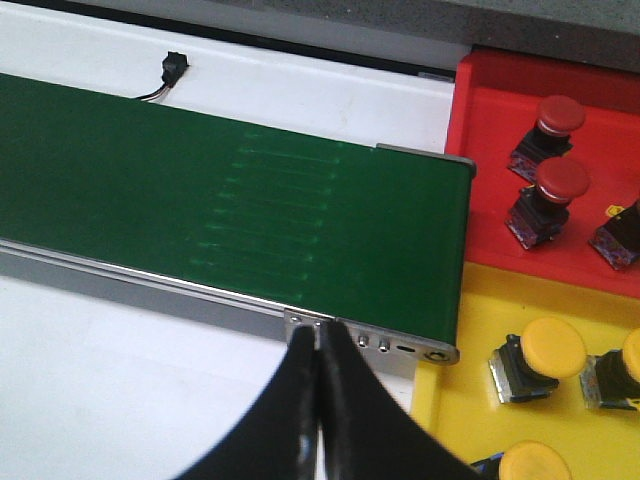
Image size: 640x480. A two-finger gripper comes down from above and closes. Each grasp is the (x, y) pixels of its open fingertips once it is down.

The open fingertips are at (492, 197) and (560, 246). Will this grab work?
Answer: No

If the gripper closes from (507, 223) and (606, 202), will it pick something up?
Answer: Yes

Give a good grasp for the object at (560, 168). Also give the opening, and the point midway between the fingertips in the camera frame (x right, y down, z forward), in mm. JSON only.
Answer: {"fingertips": [[513, 180], [585, 218]], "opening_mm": 60, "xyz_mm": [182, -23, 389]}

